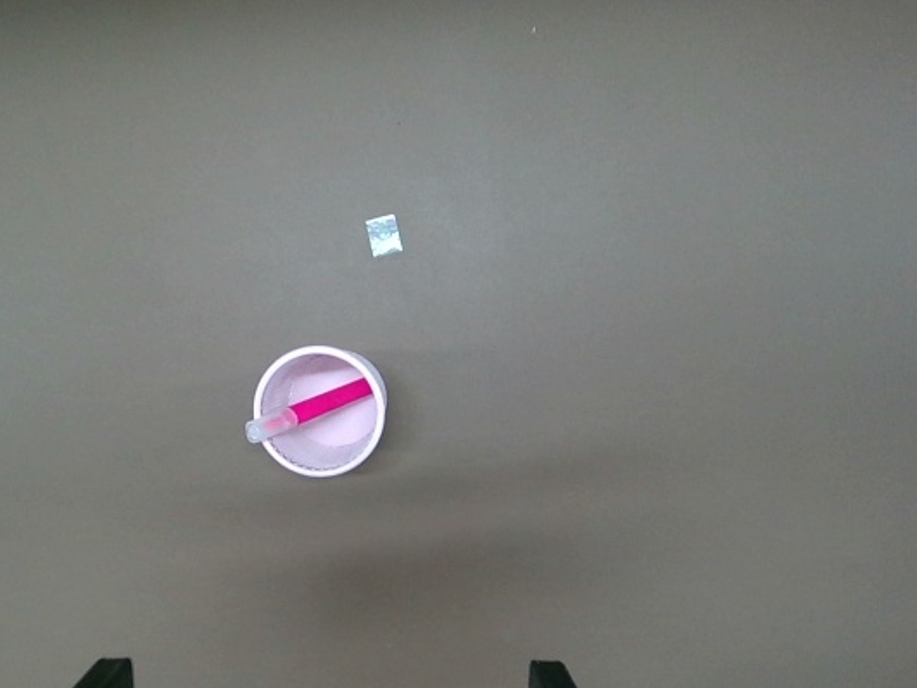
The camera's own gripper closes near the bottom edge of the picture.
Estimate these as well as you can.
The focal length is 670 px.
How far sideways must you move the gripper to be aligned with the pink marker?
left by 5.5 cm

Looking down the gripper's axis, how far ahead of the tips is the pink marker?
35.5 cm

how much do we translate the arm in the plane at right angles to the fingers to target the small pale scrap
right by 1.6 cm / up by 17.4 cm

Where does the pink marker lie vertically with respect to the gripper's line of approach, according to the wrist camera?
up by 3.6 cm

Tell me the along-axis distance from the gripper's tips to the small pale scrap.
37.7 cm

